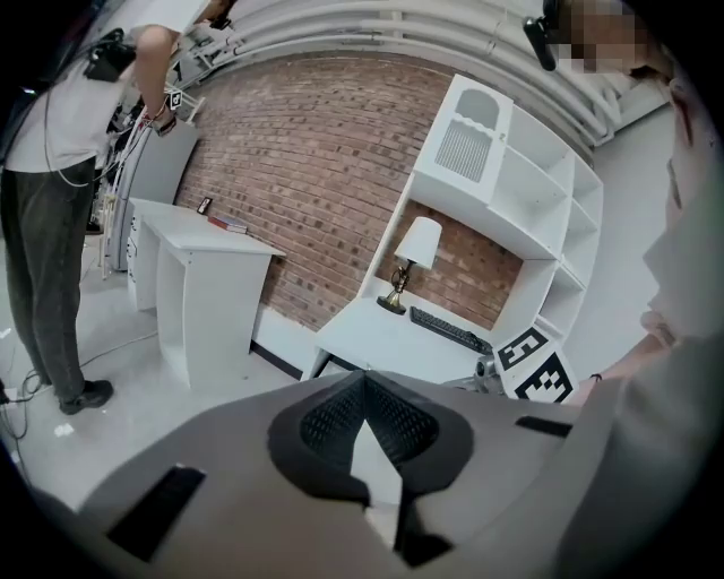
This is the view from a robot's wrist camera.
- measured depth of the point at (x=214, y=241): 22.3 inches
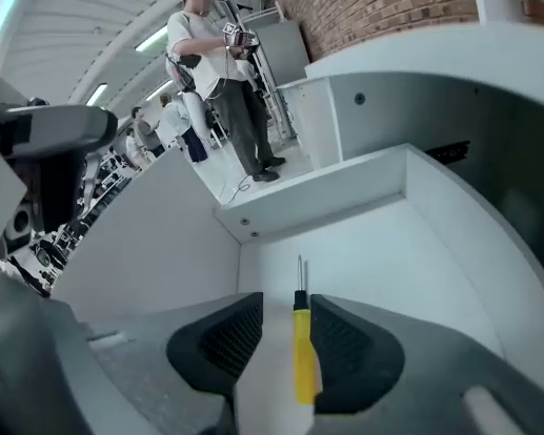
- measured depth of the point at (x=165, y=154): 6.6 inches
